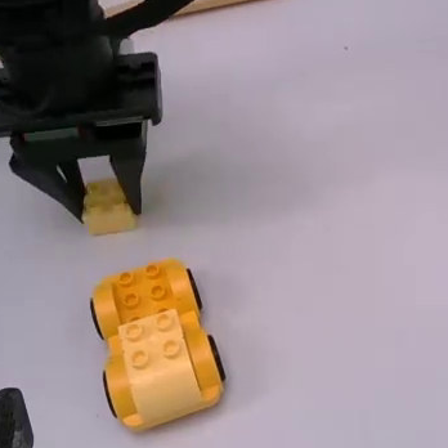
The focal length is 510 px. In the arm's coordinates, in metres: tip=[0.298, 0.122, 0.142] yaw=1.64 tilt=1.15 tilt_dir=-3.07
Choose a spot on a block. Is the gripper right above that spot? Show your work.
Block: pixel (107, 211)
Going straight down, the gripper lands: below the picture
Error right in the picture ≈ -0.115 m
Error up in the picture ≈ 0.194 m
Picture right, in the arm's axes = (cos(yaw), sin(yaw)) = (cos(1.64), sin(1.64)) = (-0.069, 0.998)
Picture up, in the arm's axes = (-sin(yaw), cos(yaw)) = (-0.998, -0.069)
Move = error right × picture right + error up × picture up = -0.115 × (-0.069, 0.998) + 0.194 × (-0.998, -0.069) = (-0.186, -0.128) m
Target = tip + move = (0.298, 0.122) + (-0.186, -0.128) = (0.112, -0.006) m
Length of the move = √((-0.186)² + (-0.128)²) = 0.226 m
Lined up (within 0.02 m)? 0.226 ≥ 0.02, so no
